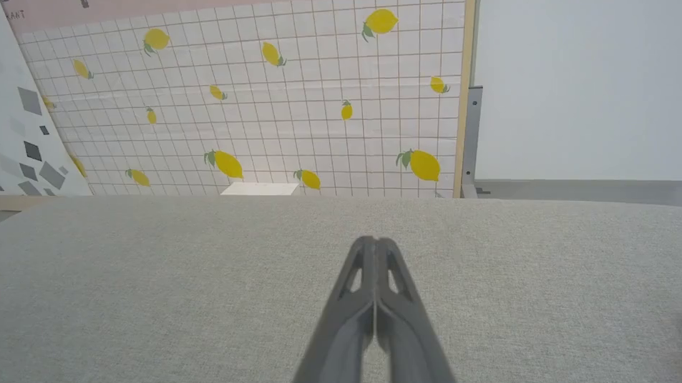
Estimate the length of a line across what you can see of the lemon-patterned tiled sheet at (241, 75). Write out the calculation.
True span ≈ 48.1 cm
Opposite edges: (241, 5), (241, 180)
Span in pixels = 180 - 5 = 175 px
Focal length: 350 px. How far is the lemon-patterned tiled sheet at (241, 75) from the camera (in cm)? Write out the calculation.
Depth = focal length * true span / span in pixels = 350 * 48.1 / 175 = 96.2 cm
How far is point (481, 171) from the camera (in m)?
1.146
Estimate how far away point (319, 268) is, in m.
0.353
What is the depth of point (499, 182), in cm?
116.6
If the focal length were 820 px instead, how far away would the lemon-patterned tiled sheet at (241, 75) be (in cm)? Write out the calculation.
Depth = focal length * true span / span in pixels = 820 * 48.1 / 175 = 225.4 cm
